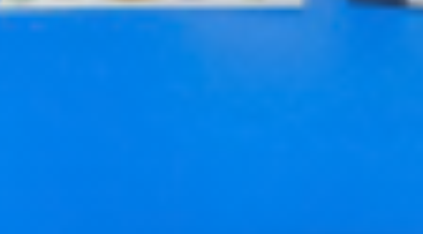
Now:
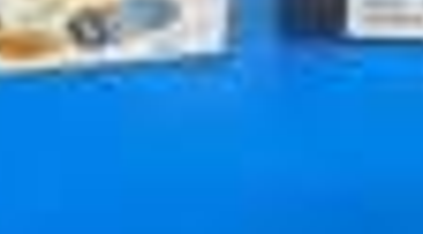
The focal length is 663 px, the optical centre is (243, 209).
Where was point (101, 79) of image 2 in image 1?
[194, 22]
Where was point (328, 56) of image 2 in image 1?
[388, 18]
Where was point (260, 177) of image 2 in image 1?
[340, 95]
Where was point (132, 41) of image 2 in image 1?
out of view
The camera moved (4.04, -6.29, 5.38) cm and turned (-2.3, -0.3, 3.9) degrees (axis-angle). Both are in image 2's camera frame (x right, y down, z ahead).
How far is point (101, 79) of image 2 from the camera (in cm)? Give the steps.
In image 1: (194, 22)
Lens distortion: too large to triangulate
Depth by eye ≈ 33.2 cm
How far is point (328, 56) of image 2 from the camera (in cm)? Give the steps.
In image 1: (388, 18)
Lens distortion: too large to triangulate
Depth by eye ≈ 33.3 cm
